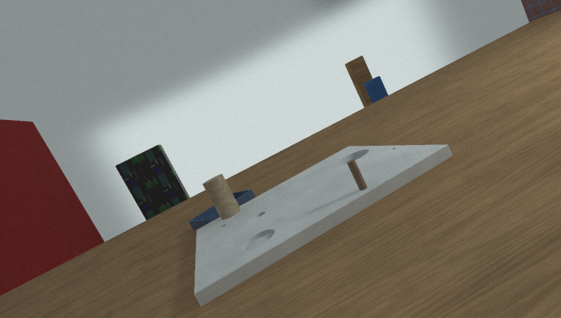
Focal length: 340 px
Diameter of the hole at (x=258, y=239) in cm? 2.9
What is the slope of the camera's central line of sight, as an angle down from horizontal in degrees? 8
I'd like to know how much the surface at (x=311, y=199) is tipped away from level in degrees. 0
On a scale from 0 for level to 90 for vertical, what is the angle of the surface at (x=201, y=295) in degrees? 89
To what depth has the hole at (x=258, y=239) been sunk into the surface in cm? 0.4
